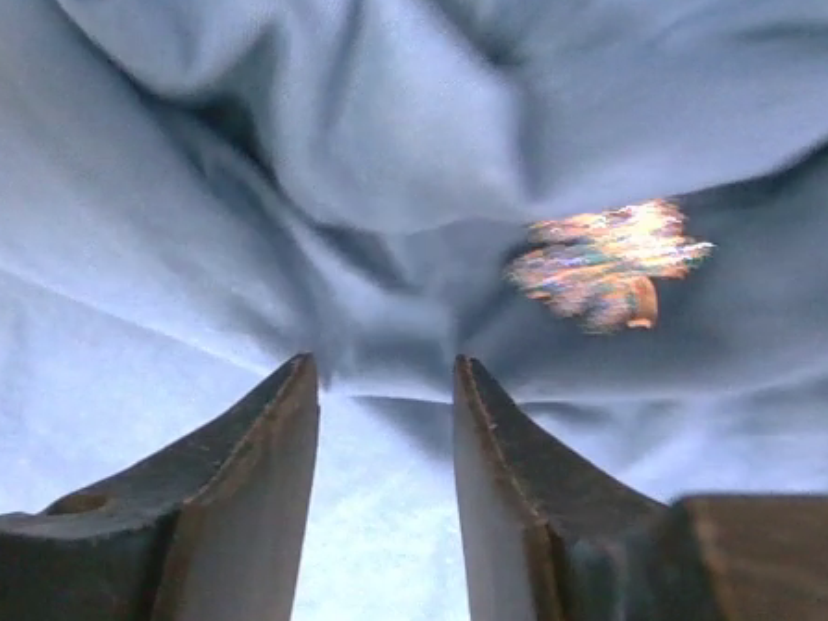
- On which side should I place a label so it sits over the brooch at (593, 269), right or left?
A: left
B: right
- B
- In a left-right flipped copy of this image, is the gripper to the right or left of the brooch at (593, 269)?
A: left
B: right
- B
